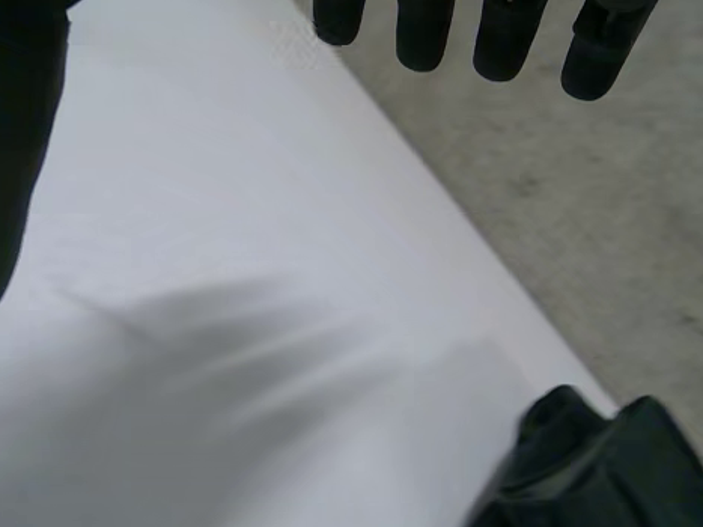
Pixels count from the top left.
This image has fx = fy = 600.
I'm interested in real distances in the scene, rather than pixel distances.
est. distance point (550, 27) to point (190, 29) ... 37 cm
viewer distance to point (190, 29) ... 46 cm
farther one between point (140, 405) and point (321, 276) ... point (321, 276)
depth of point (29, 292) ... 21 cm
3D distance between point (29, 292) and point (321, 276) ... 18 cm
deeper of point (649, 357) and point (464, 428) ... point (649, 357)
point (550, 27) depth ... 62 cm
